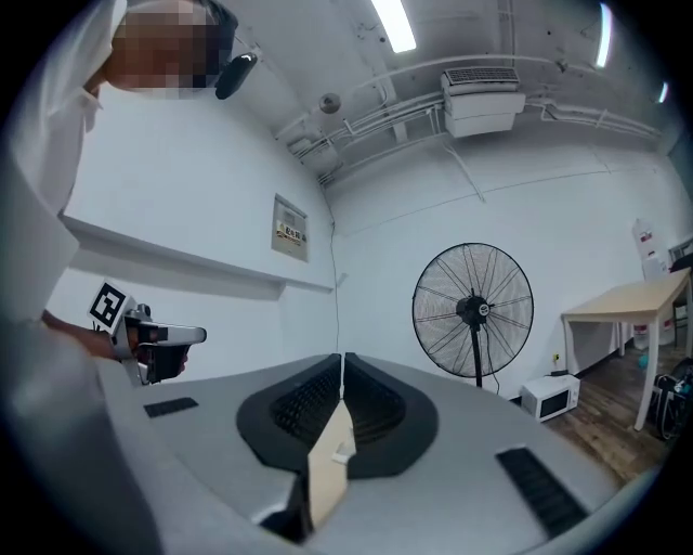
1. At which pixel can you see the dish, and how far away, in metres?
No dish in this image
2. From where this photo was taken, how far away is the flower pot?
Not in this picture
3. Where in the image do you see a standing fan, and how far from the camera (in metres)?
x=473, y=310, 0.80 m
